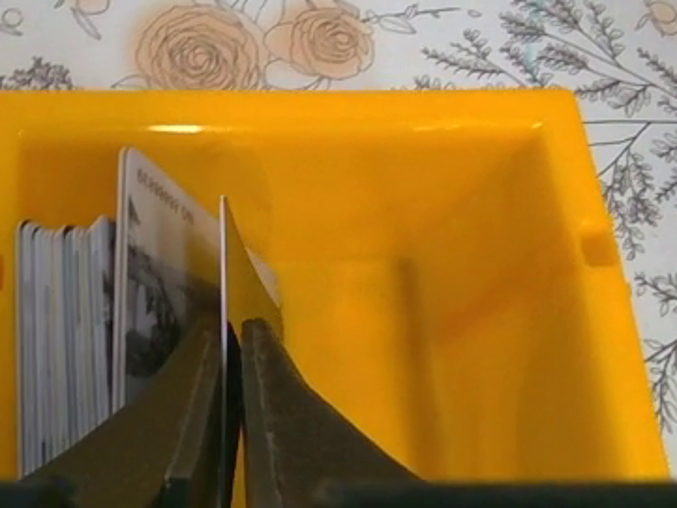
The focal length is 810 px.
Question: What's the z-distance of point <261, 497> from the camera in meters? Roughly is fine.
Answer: 0.07

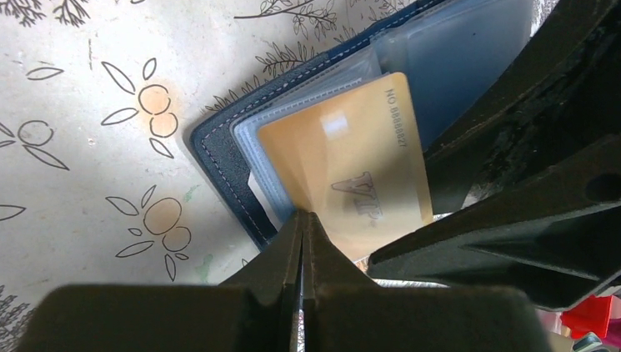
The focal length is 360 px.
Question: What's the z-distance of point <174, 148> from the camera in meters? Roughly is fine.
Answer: 0.11

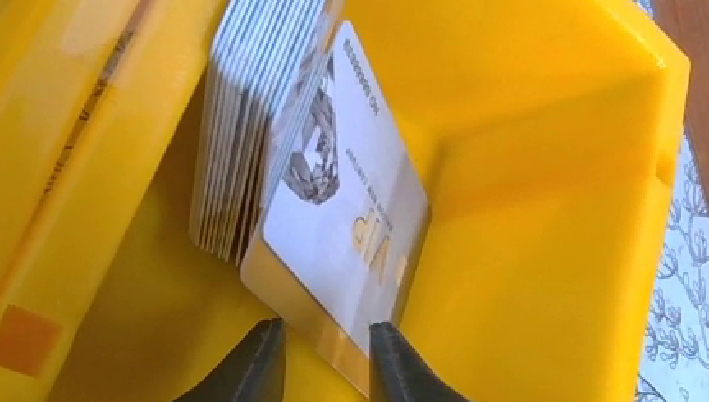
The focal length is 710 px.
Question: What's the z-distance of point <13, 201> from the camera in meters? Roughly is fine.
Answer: 0.09

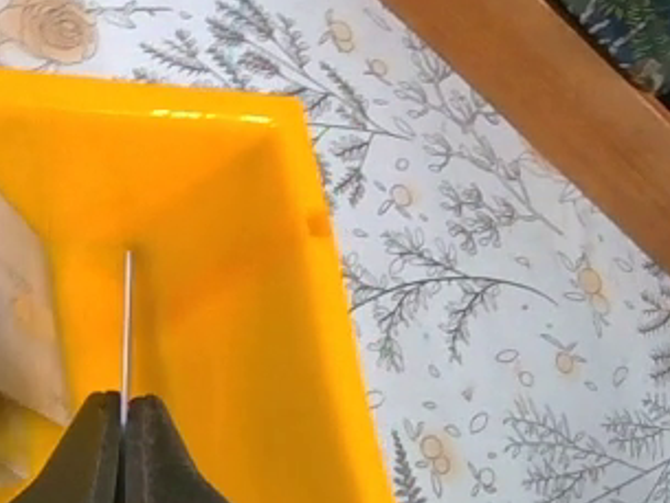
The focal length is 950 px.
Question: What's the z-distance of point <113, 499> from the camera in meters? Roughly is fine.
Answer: 0.10

